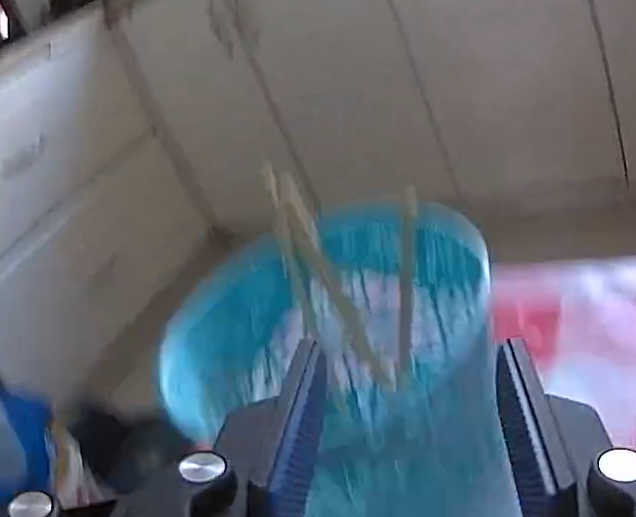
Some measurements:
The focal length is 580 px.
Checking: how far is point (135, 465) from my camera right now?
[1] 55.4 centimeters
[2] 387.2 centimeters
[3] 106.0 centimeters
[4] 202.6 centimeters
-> 3
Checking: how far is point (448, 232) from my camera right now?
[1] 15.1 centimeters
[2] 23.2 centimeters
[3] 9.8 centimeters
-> 2
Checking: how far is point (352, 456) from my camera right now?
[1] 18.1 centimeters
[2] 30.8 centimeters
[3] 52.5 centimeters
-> 1
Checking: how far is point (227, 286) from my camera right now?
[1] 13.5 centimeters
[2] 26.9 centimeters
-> 2
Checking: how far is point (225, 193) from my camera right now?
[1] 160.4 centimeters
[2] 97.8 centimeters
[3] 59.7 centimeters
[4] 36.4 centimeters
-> 1
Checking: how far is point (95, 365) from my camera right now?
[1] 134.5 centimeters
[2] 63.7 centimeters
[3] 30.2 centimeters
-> 1
